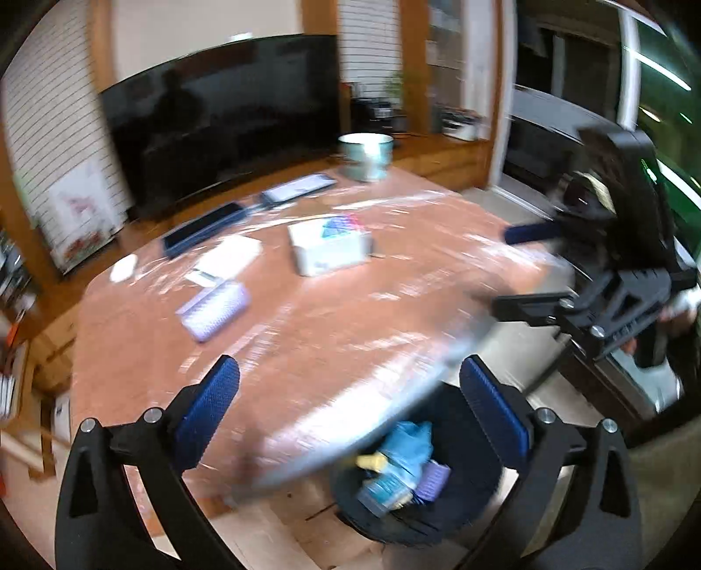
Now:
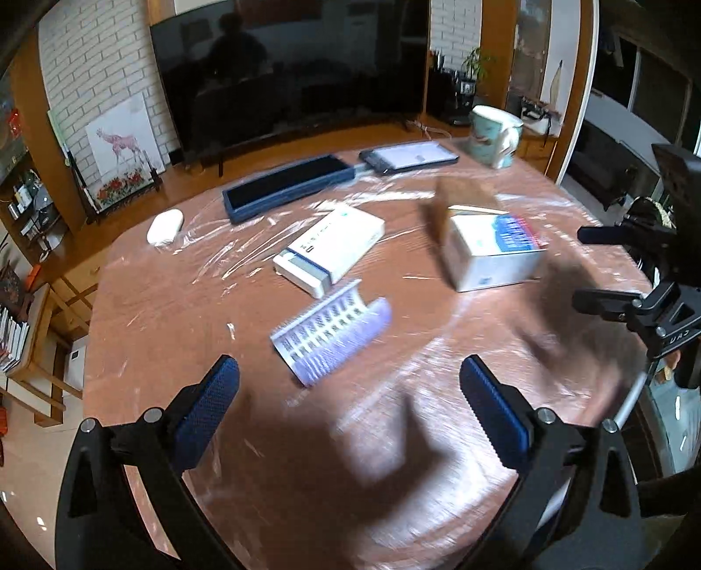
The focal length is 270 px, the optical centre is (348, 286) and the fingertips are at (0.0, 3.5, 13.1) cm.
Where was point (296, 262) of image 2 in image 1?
[200, 275]
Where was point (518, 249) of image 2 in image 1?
[341, 237]
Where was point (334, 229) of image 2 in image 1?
[221, 253]
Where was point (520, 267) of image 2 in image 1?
[350, 250]
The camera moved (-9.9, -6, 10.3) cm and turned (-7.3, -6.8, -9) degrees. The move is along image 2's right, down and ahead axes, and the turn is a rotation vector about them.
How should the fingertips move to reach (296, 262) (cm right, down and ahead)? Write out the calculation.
In image 1: (200, 275)
Lens distortion: too large to triangulate
Depth ~ 21.5 cm
Right of the camera = (x - centre x) * depth / focal length = (296 - 348) * 21.5 / 270 = -4.1 cm
Down from the camera = (y - centre y) * depth / focal length = (262 - 286) * 21.5 / 270 = -1.9 cm
Offset = (right, down, depth) - fingertips = (-4.1, -1.9, 21.5) - (0.0, 3.5, 13.1) = (-4.1, -5.4, 8.4) cm
Is that point where the fingertips would close? no
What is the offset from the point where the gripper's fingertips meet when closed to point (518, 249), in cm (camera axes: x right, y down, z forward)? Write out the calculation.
In image 1: (341, 237)
Lens distortion: too large to triangulate
Depth ~ 17.9 cm
Right of the camera ~ 13.3 cm
Down from the camera ~ -2.9 cm
Offset = (right, down, depth) - fingertips = (13.3, -2.9, 17.9) - (0.0, 3.5, 13.1) = (13.3, -6.4, 4.8) cm
Is that point where the fingertips would close? no
